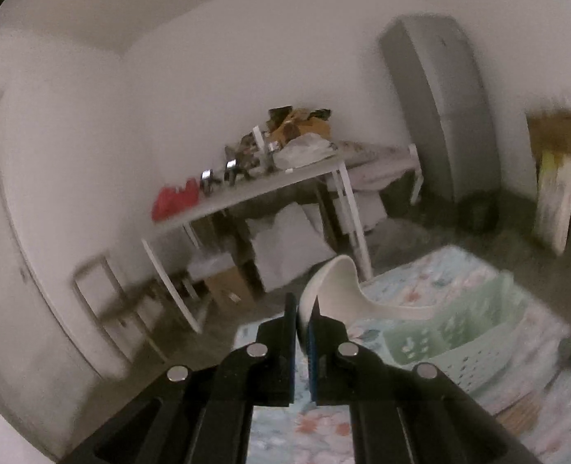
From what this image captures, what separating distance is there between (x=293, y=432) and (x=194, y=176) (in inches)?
93.12

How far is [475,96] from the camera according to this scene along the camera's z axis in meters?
1.42

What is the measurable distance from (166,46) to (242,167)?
1.94 meters

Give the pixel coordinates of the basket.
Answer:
(461,325)

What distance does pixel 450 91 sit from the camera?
143.6cm

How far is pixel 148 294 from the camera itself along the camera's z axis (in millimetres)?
1344

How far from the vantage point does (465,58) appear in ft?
4.31

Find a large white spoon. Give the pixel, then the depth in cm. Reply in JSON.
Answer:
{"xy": [337, 284], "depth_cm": 14.9}

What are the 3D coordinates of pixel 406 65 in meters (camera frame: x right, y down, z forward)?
(0.988, -1.406, 1.587)

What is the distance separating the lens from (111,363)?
1.21m

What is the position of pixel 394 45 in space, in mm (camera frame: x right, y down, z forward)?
(911, -1617, 1576)

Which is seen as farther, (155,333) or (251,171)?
(155,333)

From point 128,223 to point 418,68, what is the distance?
2.63 meters

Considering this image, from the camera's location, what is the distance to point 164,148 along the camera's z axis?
225.1cm

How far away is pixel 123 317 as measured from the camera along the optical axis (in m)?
1.14

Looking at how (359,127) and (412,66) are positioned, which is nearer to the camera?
(412,66)

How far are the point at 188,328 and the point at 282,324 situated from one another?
66.85 inches

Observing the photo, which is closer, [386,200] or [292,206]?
[292,206]

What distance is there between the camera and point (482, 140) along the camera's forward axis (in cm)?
153.8
